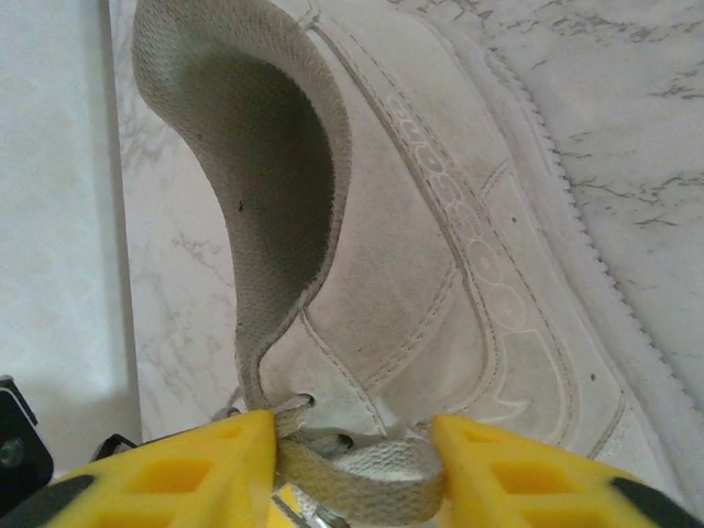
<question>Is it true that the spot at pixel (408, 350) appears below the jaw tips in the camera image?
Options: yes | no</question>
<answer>no</answer>
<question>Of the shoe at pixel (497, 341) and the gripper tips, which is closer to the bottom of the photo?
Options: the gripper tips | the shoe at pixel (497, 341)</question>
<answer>the gripper tips</answer>
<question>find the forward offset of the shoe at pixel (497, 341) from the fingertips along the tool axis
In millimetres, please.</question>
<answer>14 mm.</answer>
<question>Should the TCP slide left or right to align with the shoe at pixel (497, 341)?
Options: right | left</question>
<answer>right</answer>
